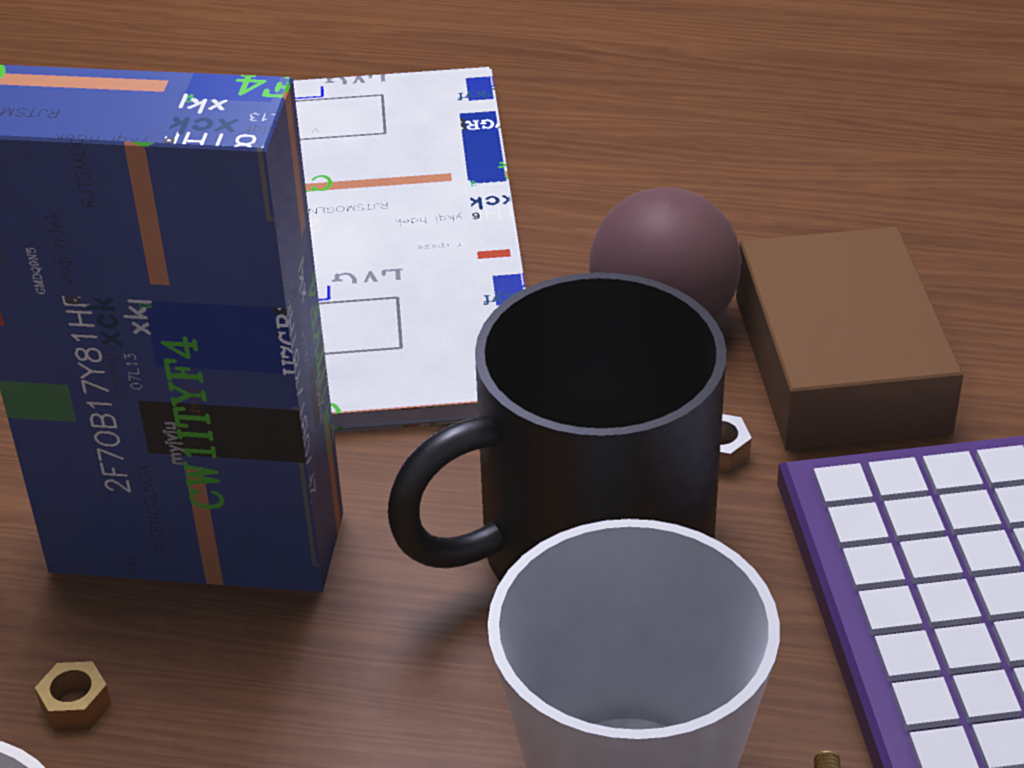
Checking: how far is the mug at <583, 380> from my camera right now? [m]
~0.663 m
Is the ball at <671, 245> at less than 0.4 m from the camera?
no
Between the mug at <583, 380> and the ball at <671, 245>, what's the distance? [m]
~0.070 m
